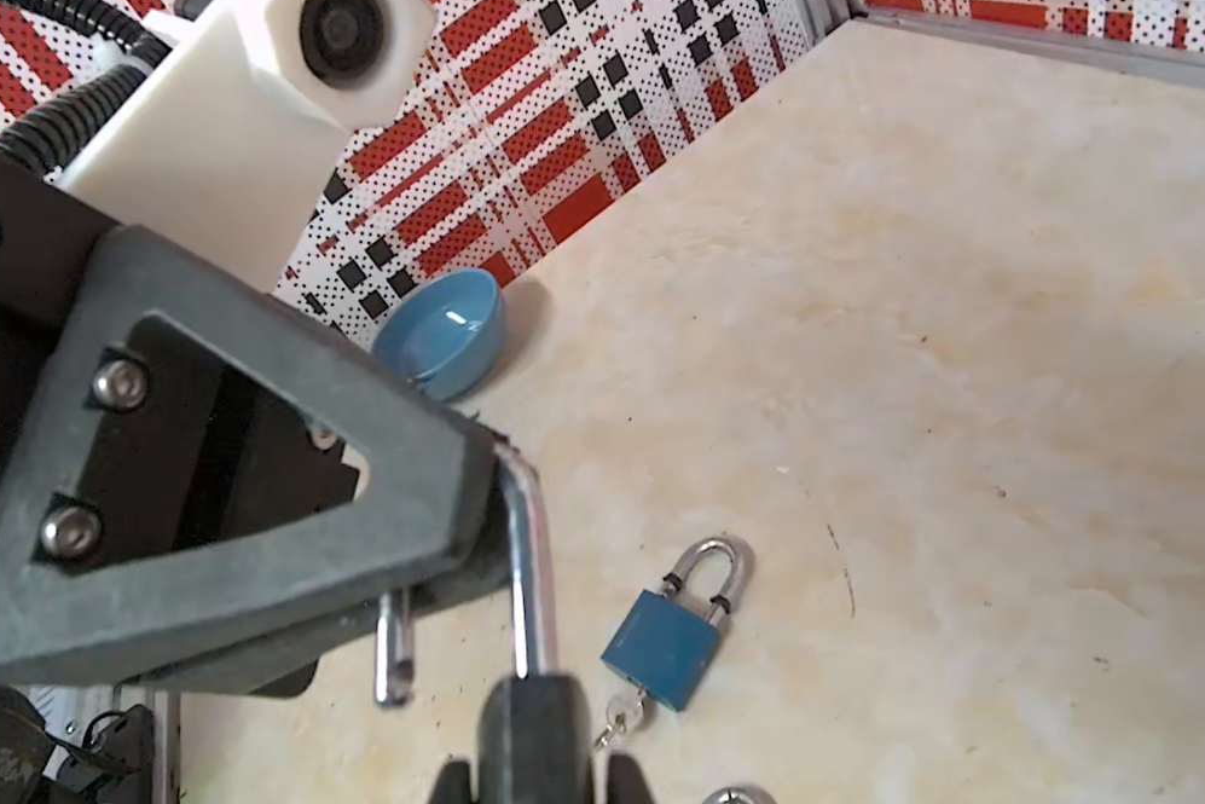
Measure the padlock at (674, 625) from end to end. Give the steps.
Real size ≈ 8.6 cm
Opposite edges: (638, 691), (725, 534)
Apparent size = √((725 - 638)² + (691 - 534)²) = 179 px
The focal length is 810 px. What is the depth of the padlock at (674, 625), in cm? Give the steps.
Distance from the camera = focal length · real size / apparent size = 810 · 8.6 / 179 = 38.9 cm
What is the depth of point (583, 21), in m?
0.690
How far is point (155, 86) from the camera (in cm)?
15.4
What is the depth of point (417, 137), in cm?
68.0
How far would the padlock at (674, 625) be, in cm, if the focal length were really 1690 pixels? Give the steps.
Distance from the camera = focal length · real size / apparent size = 1690 · 8.6 / 179 = 81.2 cm
